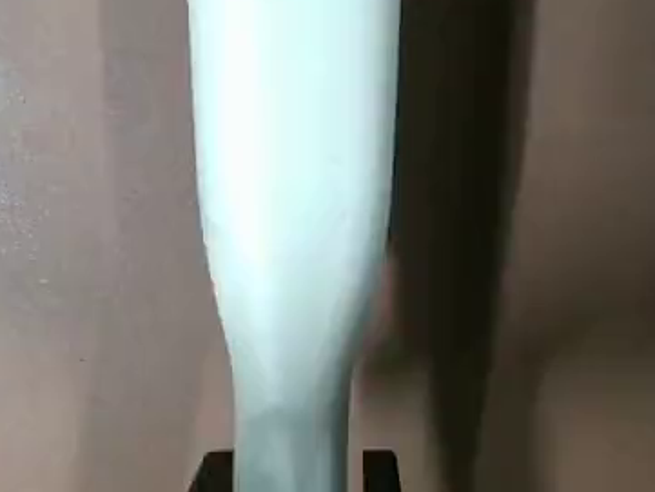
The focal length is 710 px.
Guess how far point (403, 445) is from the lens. 20.5 cm
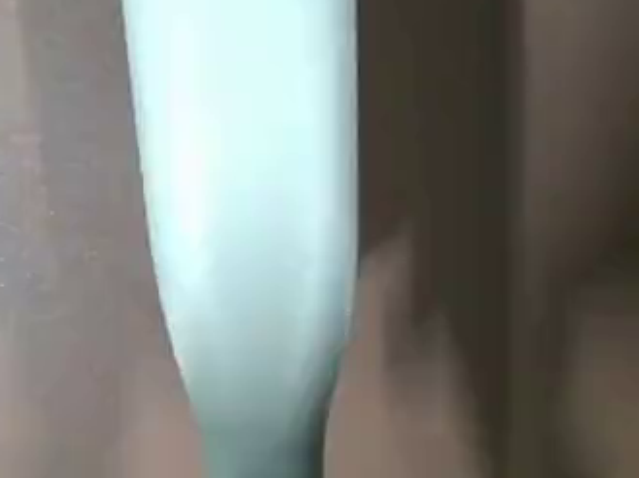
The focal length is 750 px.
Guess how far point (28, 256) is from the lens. 20.5 cm
